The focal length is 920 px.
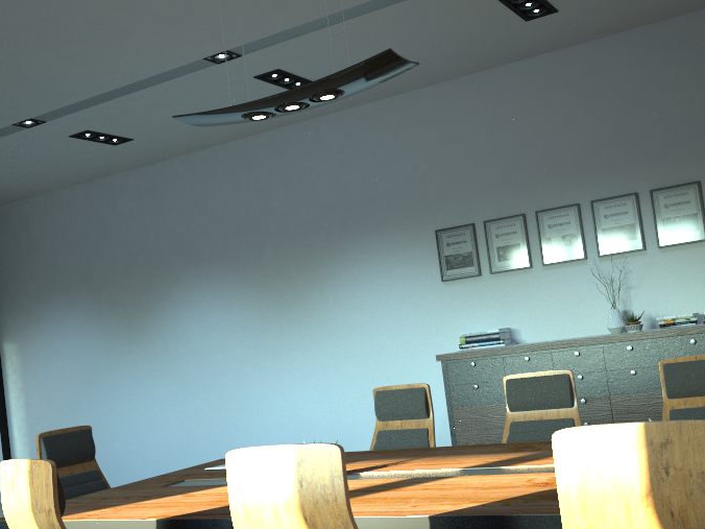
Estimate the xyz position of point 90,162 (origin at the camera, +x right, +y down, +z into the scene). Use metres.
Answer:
(-2.84, -1.11, 9.89)

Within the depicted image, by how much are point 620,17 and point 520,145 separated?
135cm

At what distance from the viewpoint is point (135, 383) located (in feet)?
34.2

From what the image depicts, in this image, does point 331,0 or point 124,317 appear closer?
point 331,0

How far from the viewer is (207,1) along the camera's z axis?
6.03 meters

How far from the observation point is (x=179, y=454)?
10.1 m

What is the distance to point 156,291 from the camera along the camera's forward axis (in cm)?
1029

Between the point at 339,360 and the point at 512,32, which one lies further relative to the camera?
the point at 339,360

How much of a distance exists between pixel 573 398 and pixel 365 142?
458cm

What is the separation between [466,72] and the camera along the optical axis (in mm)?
8494

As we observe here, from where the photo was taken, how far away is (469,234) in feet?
27.9

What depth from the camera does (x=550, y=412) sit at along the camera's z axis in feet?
16.7

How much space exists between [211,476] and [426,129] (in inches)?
191

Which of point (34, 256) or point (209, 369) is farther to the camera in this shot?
point (34, 256)

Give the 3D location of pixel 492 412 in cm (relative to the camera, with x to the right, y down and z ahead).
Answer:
(115, 122, 762)

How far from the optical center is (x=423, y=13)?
682cm

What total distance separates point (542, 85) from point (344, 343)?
120 inches

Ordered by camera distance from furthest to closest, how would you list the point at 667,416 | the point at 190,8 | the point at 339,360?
1. the point at 339,360
2. the point at 190,8
3. the point at 667,416

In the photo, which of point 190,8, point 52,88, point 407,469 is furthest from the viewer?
point 52,88

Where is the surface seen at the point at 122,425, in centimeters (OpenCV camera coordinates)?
(-267, 186, 1050)

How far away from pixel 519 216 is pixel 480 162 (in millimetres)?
631

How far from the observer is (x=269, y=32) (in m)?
6.76

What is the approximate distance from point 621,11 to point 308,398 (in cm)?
457
